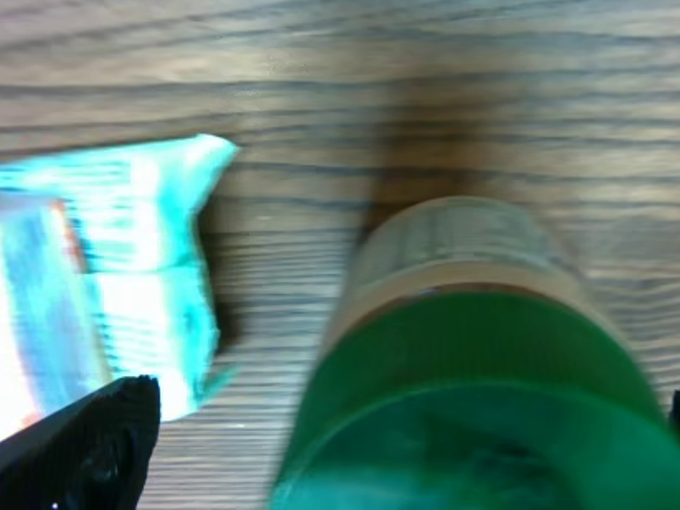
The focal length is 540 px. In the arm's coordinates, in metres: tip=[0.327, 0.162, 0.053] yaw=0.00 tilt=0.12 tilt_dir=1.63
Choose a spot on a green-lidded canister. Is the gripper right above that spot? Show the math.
Green-lidded canister: pixel (481, 408)
Where the gripper would land: (418, 269)
Error right in the picture ≈ 0.008 m
Error up in the picture ≈ 0.020 m (measured parallel to the ground, though from here the point appears below the landing spot)
Picture right, in the arm's axes = (cos(yaw), sin(yaw)) = (cos(0.00), sin(0.00)) = (1.000, 0.000)
Picture up, in the arm's axes = (-sin(yaw), cos(yaw)) = (0.000, 1.000)
Move = error right * picture right + error up * picture up = 0.008 * (1.000, 0.000) + 0.020 * (0.000, 1.000) = (0.008, 0.020) m
Goal = tip + move = (0.327, 0.162) + (0.008, 0.020) = (0.335, 0.182) m
Length of the move = sqrt(0.008^2 + 0.020^2) = 0.022 m
Lined up (within 0.02 m)? 0.022 >= 0.02, so no
